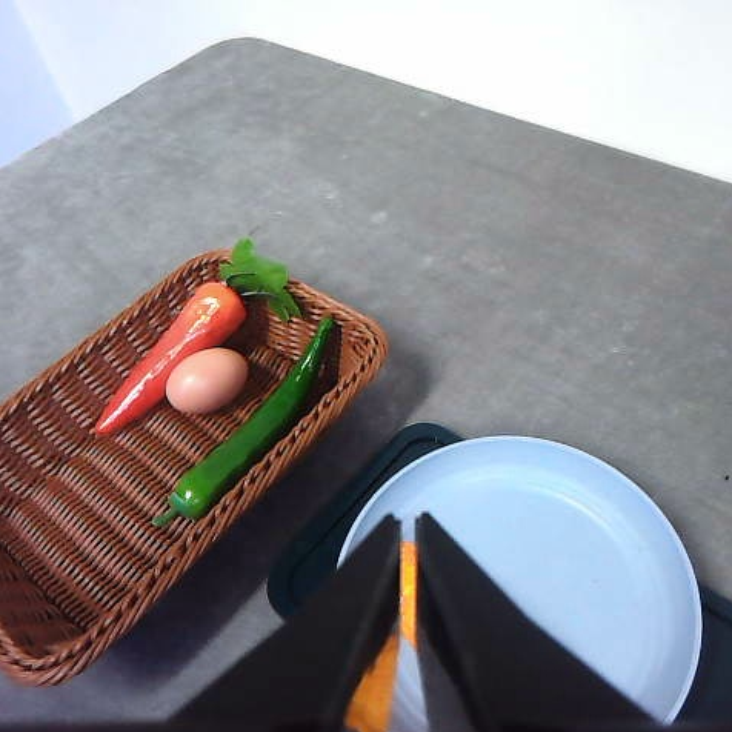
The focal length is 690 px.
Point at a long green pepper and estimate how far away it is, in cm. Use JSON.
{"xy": [246, 439], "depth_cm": 45.6}
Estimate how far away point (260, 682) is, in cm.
7.1
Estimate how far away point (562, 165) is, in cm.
67.7
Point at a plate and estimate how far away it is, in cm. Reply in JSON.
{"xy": [562, 571], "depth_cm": 41.1}
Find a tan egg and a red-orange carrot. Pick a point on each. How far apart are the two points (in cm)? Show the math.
Tan egg: pixel (205, 380), depth ≈ 48.6 cm
Red-orange carrot: pixel (169, 362), depth ≈ 49.8 cm
Difference across the image ≈ 3.2 cm
Depth difference = 49.8 - 48.6 = 1.2 cm
Straight-line distance = √(difference across the image² + depth difference²) = √(3.2² + 1.2²) = 3.4 cm
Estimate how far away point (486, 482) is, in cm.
44.6
